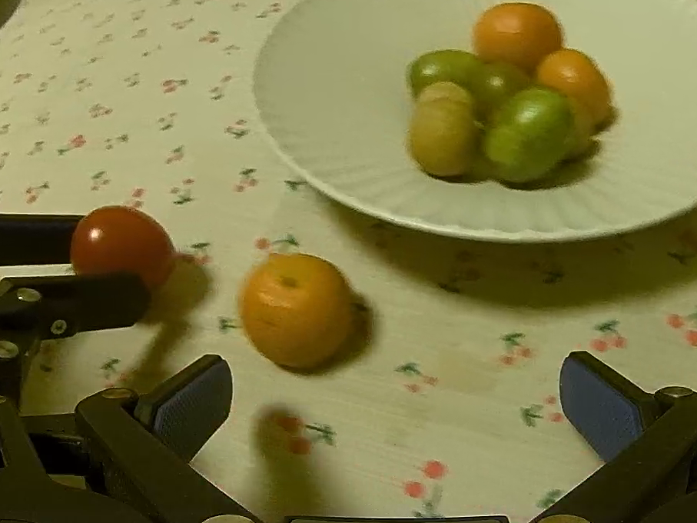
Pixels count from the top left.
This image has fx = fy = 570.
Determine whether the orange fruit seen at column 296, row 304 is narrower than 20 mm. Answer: no
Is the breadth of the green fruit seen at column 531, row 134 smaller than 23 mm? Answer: no
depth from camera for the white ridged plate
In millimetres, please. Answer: 228 mm
